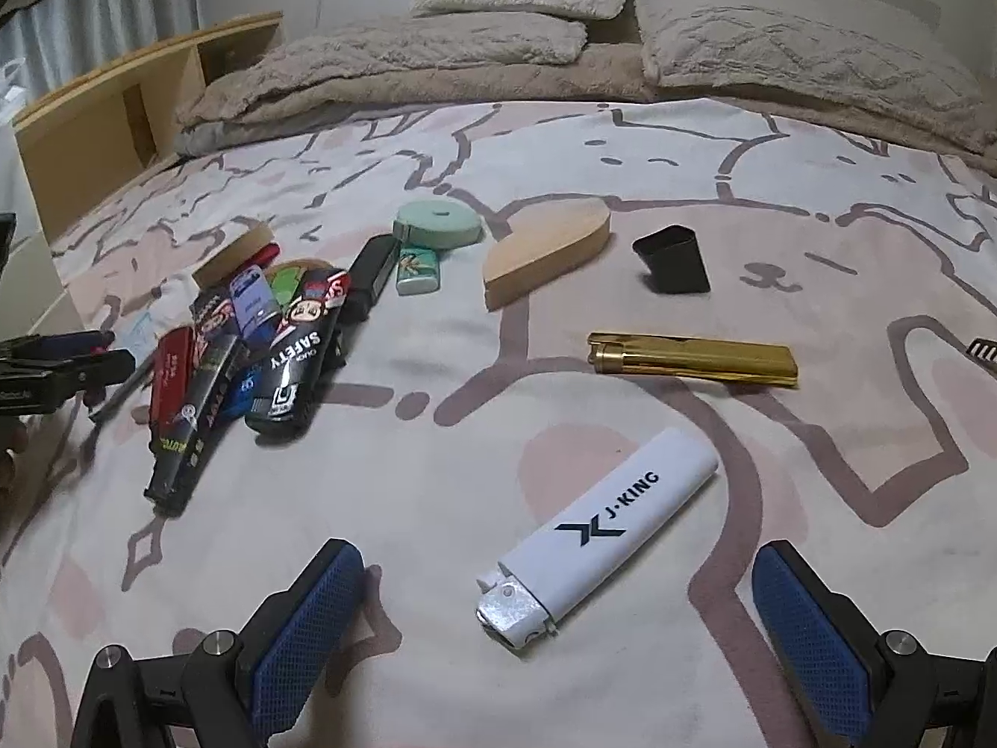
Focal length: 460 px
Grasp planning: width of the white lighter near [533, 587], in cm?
2.0cm.

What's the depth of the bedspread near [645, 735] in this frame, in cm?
8.2cm.

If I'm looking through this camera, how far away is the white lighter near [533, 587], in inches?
4.1in.

